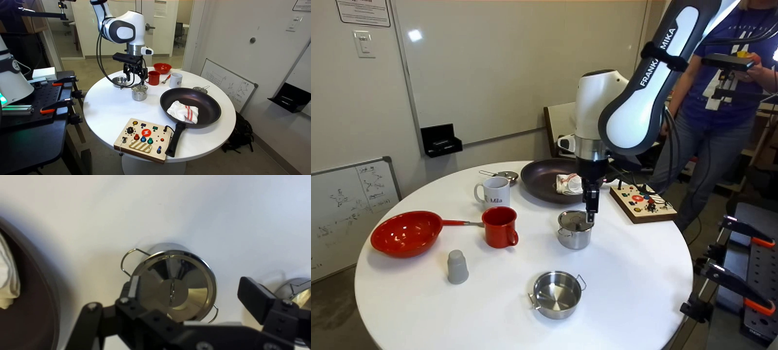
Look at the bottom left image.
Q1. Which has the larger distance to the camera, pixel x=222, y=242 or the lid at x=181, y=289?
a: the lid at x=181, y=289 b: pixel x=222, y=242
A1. b

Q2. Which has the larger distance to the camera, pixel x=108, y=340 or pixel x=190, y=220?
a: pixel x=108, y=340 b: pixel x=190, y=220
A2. a

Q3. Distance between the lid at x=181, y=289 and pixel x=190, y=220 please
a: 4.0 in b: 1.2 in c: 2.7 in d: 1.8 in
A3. a

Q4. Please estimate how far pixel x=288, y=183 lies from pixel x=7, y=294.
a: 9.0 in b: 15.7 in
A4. b

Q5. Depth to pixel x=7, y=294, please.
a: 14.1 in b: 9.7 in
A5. b

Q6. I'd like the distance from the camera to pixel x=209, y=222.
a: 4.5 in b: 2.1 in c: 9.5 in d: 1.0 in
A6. c

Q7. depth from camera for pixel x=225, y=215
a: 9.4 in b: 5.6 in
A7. a

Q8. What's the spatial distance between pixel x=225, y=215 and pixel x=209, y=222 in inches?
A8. 0.9 in.

